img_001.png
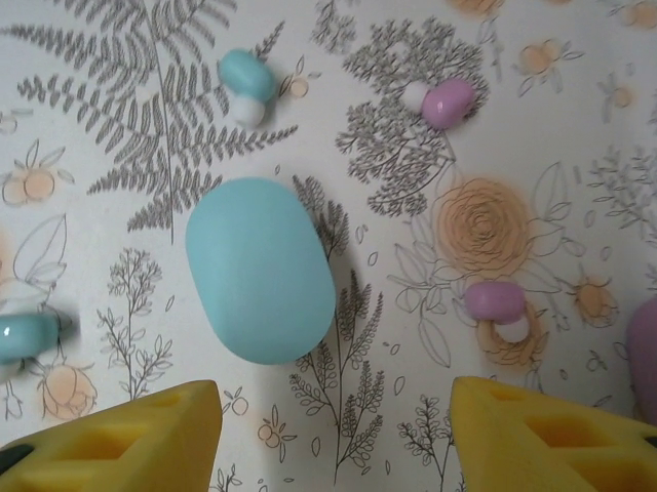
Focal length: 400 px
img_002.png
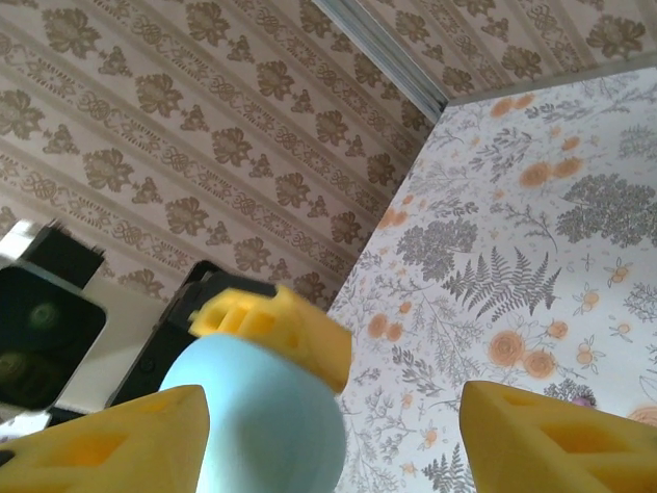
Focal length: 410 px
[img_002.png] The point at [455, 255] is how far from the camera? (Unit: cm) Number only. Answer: 57.1
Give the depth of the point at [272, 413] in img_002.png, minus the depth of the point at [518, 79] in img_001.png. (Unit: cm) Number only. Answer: -7.4
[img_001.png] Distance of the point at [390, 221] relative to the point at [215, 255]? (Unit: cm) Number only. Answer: 6.7
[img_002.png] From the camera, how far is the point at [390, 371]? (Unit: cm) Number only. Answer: 55.4
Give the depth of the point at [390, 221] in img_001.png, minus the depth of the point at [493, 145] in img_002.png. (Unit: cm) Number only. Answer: -47.4
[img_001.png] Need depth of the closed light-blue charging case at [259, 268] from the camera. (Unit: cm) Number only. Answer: 12.3
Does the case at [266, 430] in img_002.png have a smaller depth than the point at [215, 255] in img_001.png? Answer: yes
